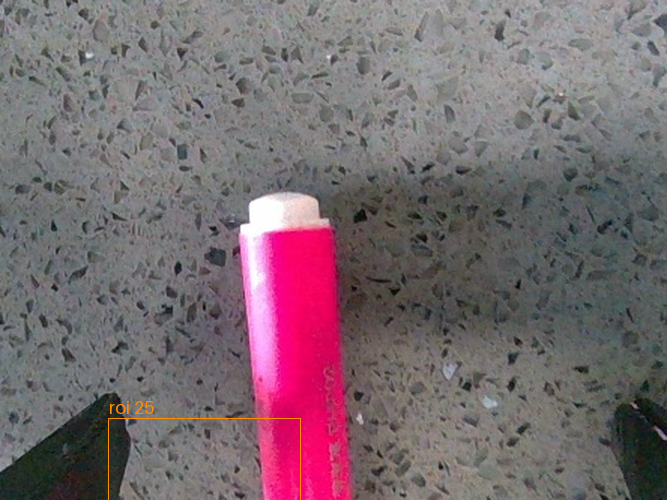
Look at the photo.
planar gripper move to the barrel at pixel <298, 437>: Left 1.0cm; down 0.0cm
